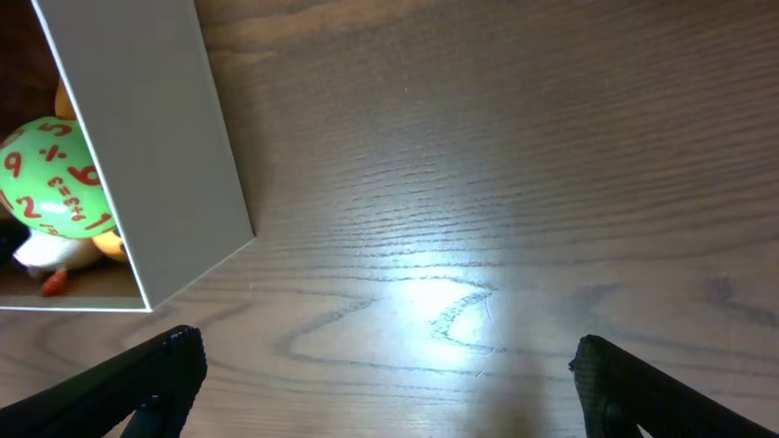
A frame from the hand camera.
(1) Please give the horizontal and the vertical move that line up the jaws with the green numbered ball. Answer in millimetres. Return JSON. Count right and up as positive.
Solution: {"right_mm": -157, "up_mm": 4}
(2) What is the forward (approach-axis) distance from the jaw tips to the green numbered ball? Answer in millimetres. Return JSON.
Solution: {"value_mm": 98}
